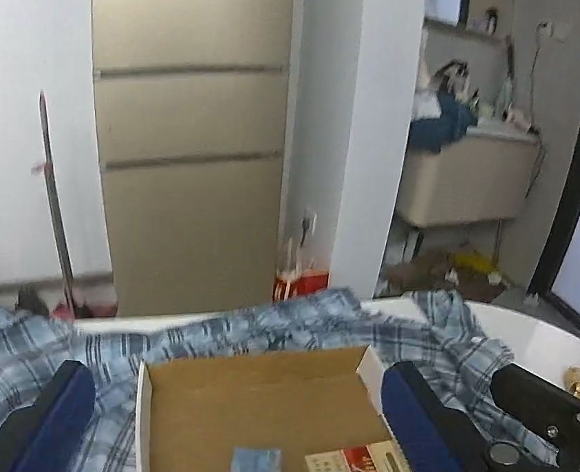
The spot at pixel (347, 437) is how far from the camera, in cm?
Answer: It's roughly 37.5 centimetres from the lens.
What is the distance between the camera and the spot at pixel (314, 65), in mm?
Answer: 1517 millimetres, roughly.
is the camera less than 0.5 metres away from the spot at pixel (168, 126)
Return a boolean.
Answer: False
